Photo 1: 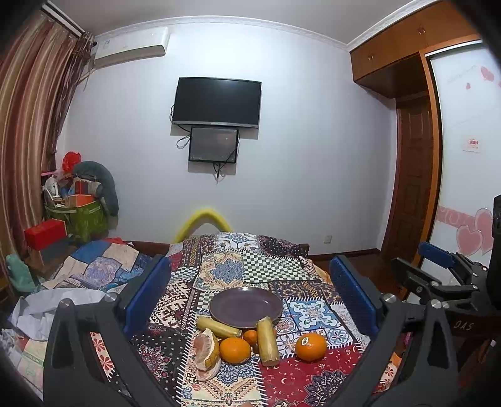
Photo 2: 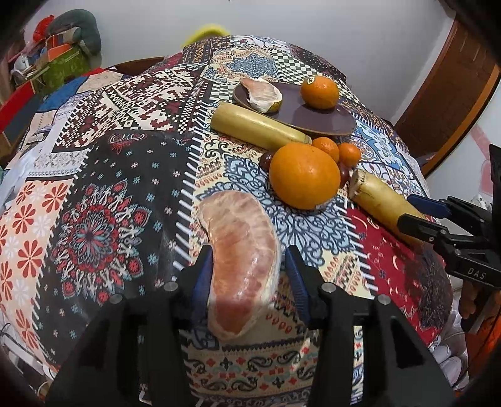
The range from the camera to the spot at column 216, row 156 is 0.2 meters.
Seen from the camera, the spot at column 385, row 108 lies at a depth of 1.6 meters.
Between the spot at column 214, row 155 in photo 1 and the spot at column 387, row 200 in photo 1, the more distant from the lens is the spot at column 387, row 200 in photo 1.
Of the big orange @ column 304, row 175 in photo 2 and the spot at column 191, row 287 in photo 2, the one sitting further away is the big orange @ column 304, row 175 in photo 2.
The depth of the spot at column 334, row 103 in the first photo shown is 1.6 meters.
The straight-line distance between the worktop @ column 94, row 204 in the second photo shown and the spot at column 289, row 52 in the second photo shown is 0.7 meters.
